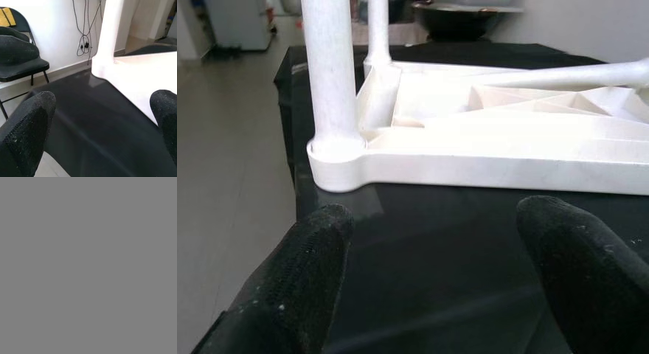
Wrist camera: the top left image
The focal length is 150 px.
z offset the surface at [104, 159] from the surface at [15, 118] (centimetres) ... 13.0
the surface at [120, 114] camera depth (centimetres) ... 25.7
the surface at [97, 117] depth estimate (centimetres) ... 24.7
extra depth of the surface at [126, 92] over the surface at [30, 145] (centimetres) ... 22.3
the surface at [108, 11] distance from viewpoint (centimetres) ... 27.8
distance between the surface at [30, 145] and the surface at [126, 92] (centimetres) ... 24.5
